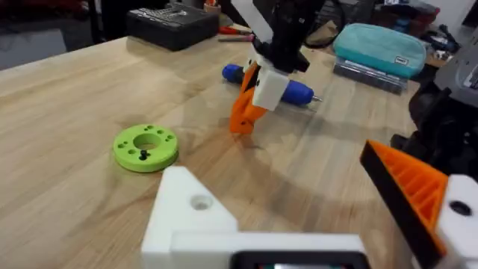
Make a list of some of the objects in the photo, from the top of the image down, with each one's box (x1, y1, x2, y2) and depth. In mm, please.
black plastic case: [127, 3, 219, 51], 682 mm
red pliers: [219, 26, 252, 35], 879 mm
blue screwdriver: [223, 64, 323, 106], 563 mm
green plastic ring: [113, 125, 178, 173], 402 mm

